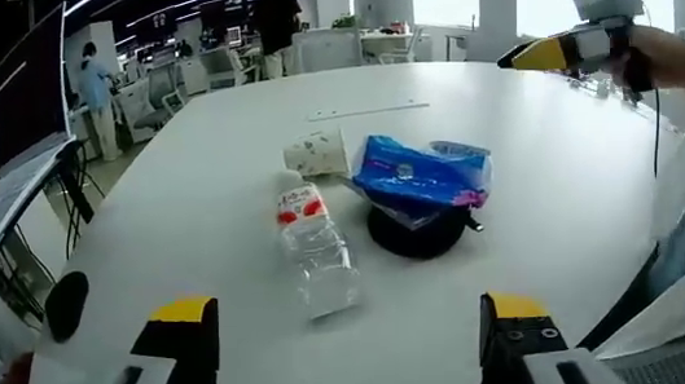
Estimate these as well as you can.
What length does the cup have in millimeters? No need to be exact.
85 millimeters
Let's figure out how wide the cup is. In millimeters, please. No need to be exact.
57 millimeters
Which is closer to the camera if you compare the cup and the bottle?
the bottle
